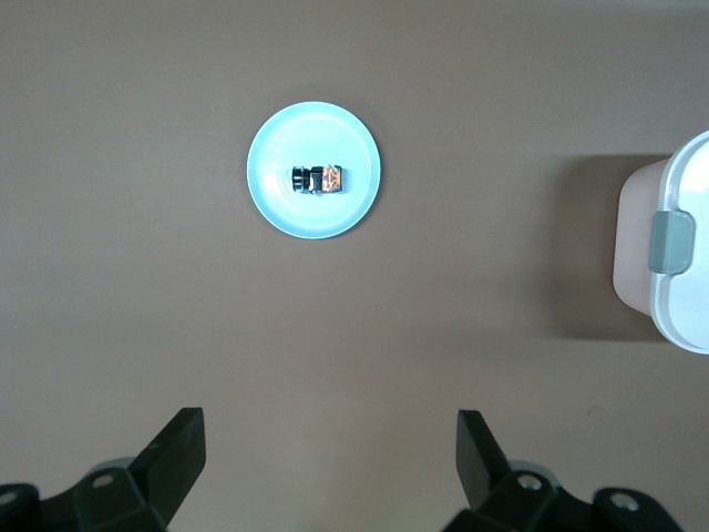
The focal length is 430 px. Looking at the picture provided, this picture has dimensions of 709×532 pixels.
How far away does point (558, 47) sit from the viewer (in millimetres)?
567

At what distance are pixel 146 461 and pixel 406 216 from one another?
52.3cm

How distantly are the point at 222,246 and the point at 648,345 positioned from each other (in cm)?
63.0

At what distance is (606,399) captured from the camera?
24.45 inches

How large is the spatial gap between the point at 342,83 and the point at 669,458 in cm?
71.8

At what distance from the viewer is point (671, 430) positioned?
0.621 metres

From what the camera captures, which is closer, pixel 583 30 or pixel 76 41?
pixel 583 30

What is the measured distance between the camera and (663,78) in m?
0.564

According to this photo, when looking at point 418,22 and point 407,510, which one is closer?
point 418,22

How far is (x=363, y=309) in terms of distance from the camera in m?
0.627

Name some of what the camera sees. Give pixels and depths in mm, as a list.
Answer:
- orange switch (317, 177): 581 mm
- light blue plate (277, 210): 608 mm
- white box (681, 277): 444 mm

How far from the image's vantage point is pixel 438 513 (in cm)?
66.0

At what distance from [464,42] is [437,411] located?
52.2 cm

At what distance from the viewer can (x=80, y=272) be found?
646 millimetres

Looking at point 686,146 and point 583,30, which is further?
point 583,30

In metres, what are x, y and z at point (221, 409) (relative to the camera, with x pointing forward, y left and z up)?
(0.659, 0.211, -0.214)

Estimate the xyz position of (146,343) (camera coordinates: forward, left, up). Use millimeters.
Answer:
(653, 323, -111)

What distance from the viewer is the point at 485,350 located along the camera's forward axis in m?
0.623
